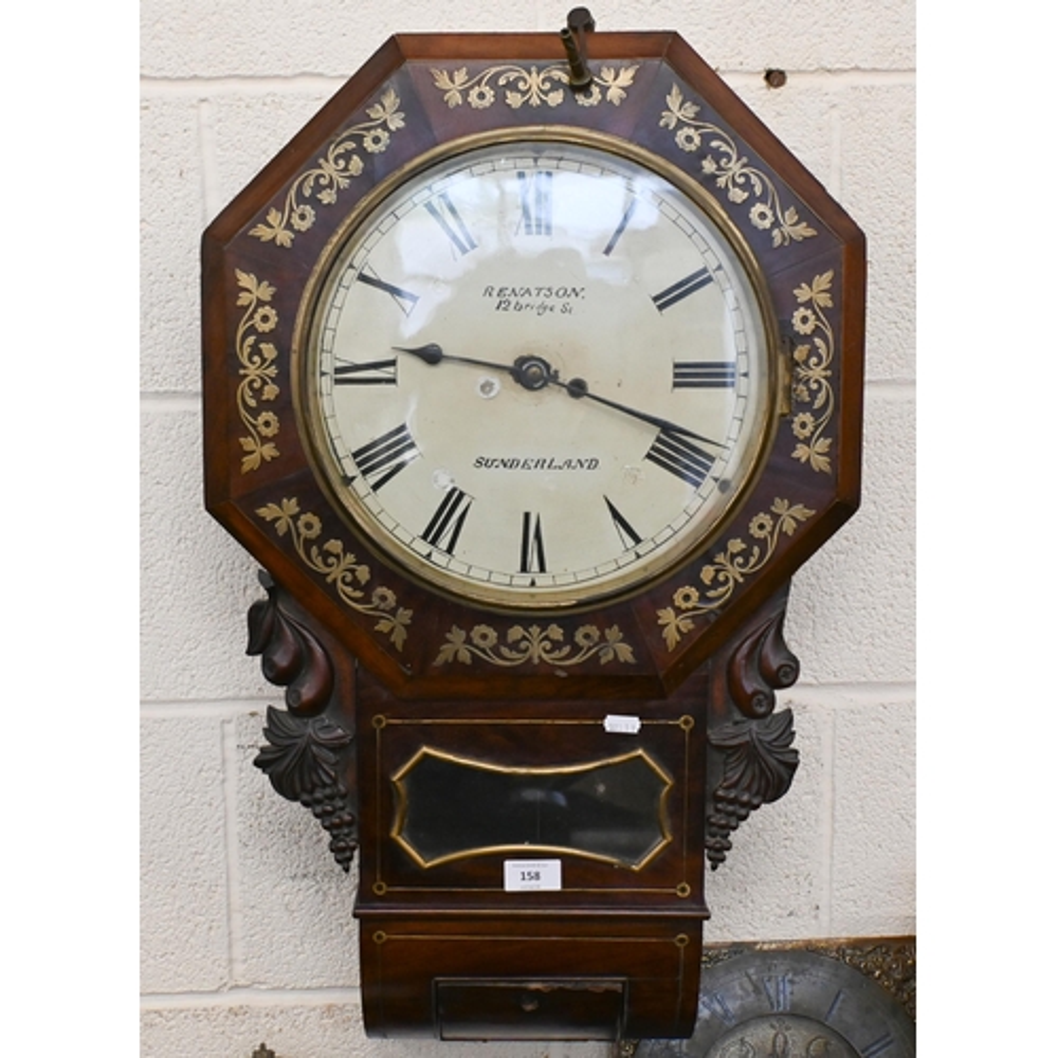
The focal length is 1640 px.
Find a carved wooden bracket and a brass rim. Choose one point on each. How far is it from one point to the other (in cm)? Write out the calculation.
Carved wooden bracket: pixel (303, 724), depth ~ 121.4 cm
Brass rim: pixel (398, 549), depth ~ 118.7 cm
Gap in the image plane ~ 14.9 cm
Depth gap = 121.4 - 118.7 = 2.7 cm
Straight-line distance = sqrt(gap in the image plane**2 + depth gap**2) = sqrt(14.9**2 + 2.7**2) = 15.1 cm
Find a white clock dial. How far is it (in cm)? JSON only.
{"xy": [538, 373], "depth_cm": 117.6}
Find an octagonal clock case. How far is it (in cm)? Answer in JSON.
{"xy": [534, 500], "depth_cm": 118.5}
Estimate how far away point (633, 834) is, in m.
1.207
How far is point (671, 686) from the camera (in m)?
1.195
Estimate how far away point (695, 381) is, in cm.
118.0
